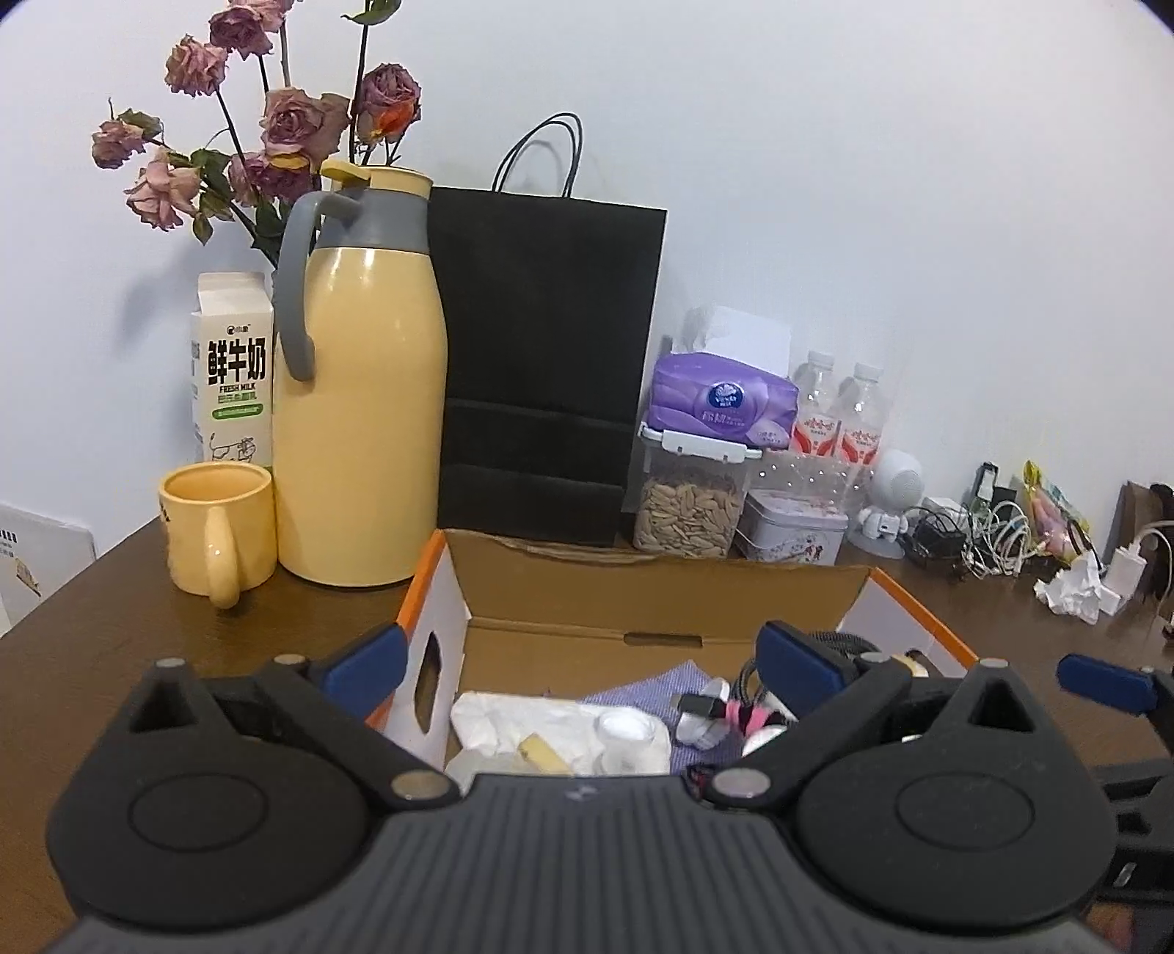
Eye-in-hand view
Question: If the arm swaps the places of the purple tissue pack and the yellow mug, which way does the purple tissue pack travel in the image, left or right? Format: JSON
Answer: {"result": "left"}

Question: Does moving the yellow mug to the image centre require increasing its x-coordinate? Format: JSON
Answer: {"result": "yes"}

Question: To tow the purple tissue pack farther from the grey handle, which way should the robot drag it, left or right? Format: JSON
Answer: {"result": "right"}

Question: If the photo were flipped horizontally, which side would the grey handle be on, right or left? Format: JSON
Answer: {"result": "right"}

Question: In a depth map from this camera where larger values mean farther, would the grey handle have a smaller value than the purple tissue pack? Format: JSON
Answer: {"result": "yes"}

